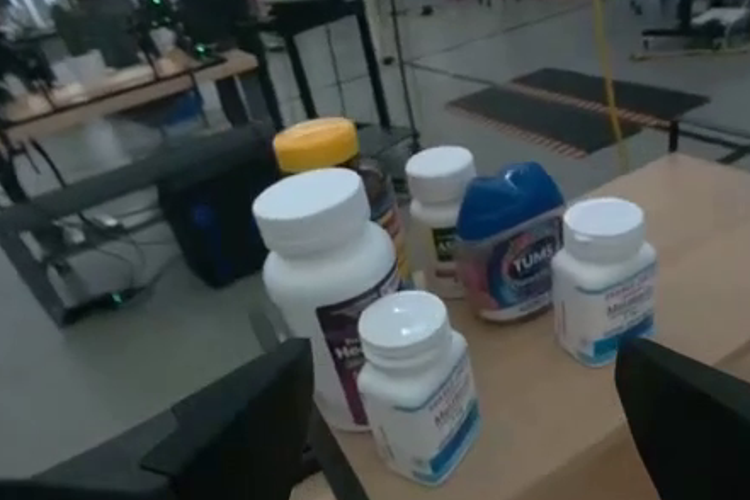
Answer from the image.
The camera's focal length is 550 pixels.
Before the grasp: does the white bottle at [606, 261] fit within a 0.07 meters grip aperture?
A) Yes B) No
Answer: A)
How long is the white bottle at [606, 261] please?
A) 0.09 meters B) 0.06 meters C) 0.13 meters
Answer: A)
